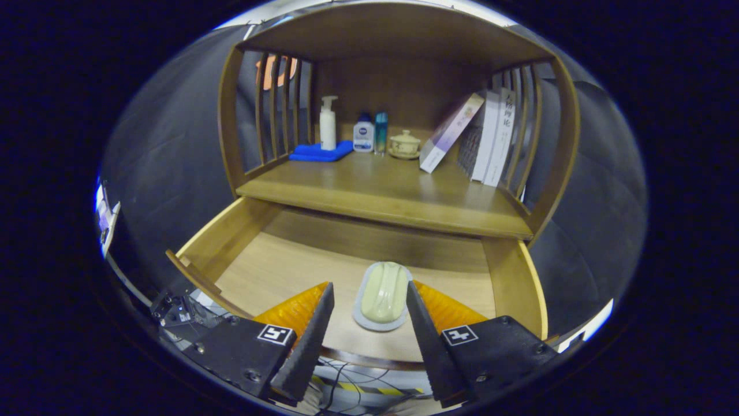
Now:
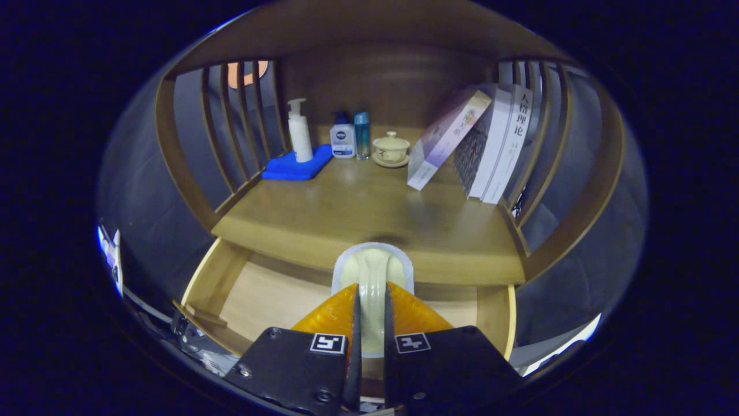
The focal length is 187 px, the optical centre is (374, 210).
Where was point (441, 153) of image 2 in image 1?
[448, 140]
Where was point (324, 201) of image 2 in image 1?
[349, 174]
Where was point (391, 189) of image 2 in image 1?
[405, 173]
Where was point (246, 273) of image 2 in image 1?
[258, 242]
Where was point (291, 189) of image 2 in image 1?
[318, 167]
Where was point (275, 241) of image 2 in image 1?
[303, 196]
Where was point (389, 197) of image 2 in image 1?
[404, 178]
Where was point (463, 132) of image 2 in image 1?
[464, 124]
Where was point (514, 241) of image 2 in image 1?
[514, 208]
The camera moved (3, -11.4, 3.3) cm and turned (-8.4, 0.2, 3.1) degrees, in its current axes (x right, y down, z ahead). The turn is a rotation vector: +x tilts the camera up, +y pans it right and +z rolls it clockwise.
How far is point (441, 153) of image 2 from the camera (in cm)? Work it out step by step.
In image 1: (448, 140)
Lens distortion: too large to triangulate
Depth ≈ 27.8 cm
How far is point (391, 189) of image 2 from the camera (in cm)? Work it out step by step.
In image 1: (405, 173)
Lens distortion: too large to triangulate
Depth ≈ 34.5 cm
